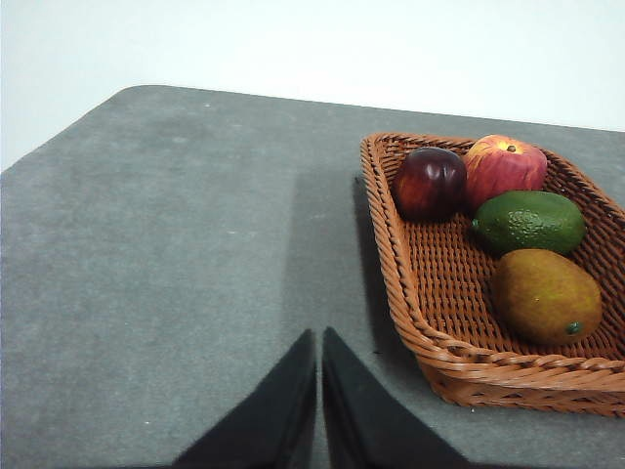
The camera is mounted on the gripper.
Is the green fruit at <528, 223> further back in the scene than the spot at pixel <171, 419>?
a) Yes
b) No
a) Yes
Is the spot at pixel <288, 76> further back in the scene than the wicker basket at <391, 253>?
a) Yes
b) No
a) Yes
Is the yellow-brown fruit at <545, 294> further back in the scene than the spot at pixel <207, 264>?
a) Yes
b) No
b) No
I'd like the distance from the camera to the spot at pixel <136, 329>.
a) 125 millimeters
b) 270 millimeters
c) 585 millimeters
b) 270 millimeters
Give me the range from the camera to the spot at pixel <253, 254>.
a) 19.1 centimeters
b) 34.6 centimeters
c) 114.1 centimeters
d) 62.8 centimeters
b) 34.6 centimeters
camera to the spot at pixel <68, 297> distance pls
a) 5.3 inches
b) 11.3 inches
b) 11.3 inches
